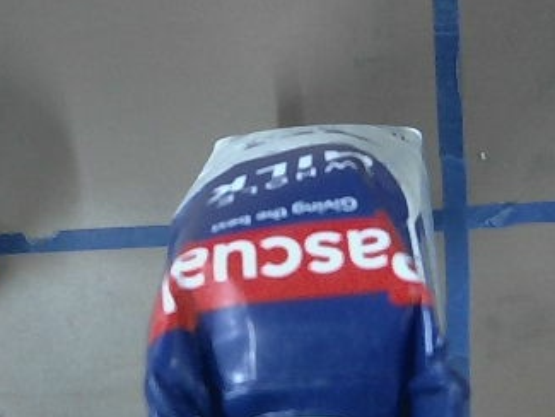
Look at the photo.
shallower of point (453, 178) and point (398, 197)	point (398, 197)
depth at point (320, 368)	12.6 centimeters
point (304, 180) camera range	15.1 centimeters
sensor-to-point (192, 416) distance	12.9 centimeters
